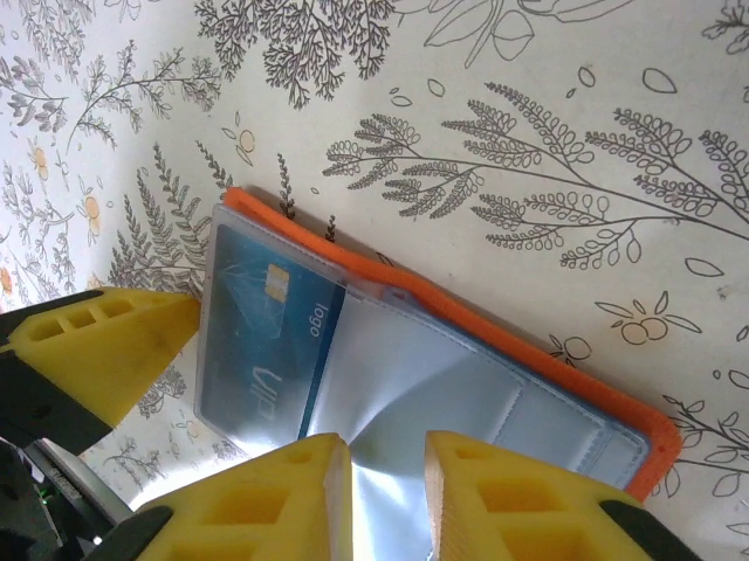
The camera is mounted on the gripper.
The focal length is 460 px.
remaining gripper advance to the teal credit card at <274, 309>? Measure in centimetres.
5.8
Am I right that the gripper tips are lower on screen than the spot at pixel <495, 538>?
Nope.
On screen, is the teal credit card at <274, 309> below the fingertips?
Nope.
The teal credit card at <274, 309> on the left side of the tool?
Yep.
